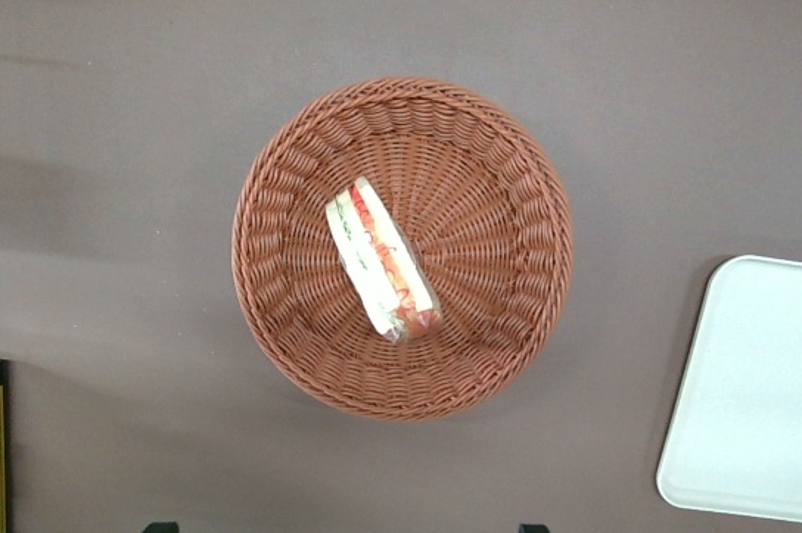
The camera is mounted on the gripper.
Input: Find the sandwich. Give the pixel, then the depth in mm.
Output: (379, 261), 452 millimeters
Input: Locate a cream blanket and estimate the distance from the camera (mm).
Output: No cream blanket in view, so I can't say.
